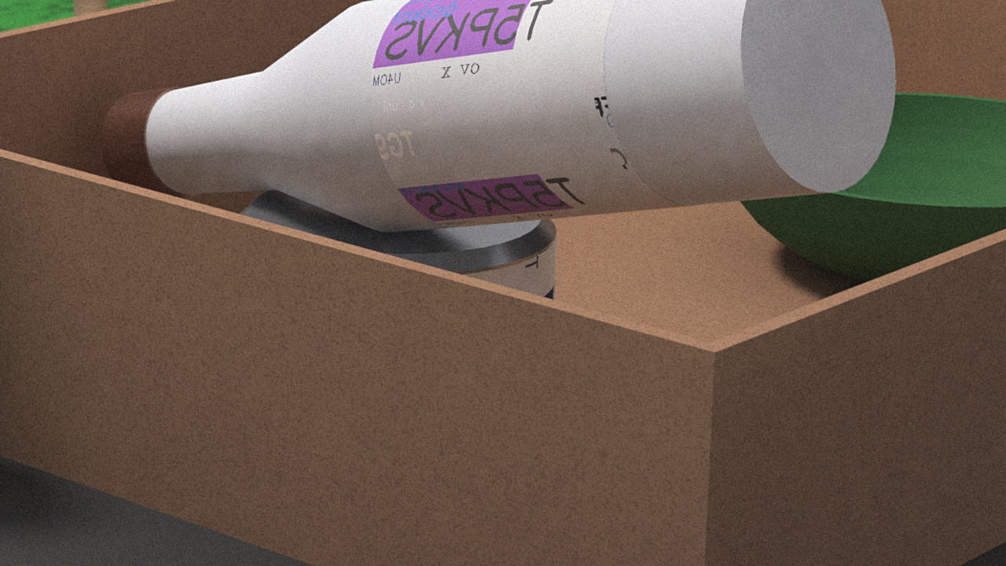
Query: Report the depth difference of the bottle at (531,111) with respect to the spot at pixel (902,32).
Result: -30.0 centimetres
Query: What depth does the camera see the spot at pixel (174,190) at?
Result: 92.1 centimetres
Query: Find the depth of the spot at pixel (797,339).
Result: 69.5 centimetres
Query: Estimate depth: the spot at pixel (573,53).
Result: 79.4 centimetres
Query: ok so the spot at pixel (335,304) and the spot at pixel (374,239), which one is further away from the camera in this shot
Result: the spot at pixel (374,239)
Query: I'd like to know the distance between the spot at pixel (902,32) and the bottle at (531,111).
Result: 32.7 centimetres
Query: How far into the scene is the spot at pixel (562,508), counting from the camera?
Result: 70.7 centimetres
